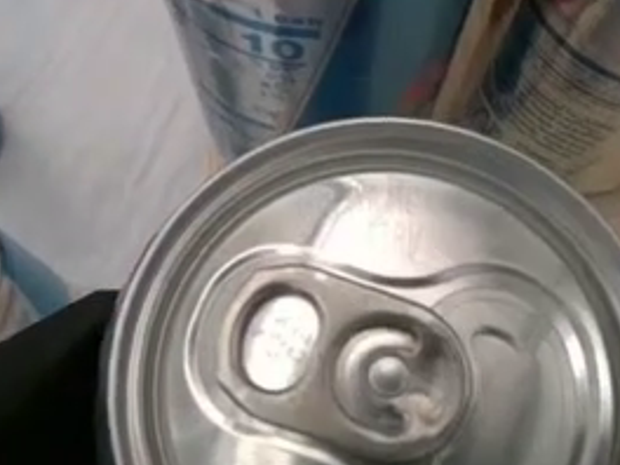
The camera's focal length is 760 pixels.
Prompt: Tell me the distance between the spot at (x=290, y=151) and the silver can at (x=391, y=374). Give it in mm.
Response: 25 mm.

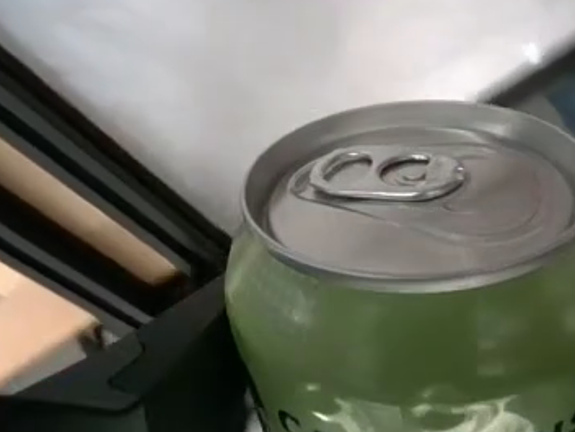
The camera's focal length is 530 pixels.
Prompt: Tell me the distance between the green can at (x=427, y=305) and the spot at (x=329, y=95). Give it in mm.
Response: 185 mm.

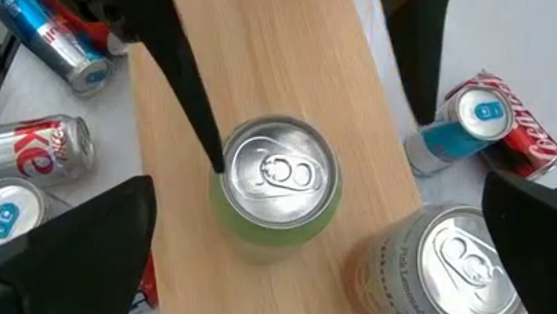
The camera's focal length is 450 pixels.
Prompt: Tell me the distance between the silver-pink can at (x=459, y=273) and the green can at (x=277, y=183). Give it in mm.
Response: 89 mm.

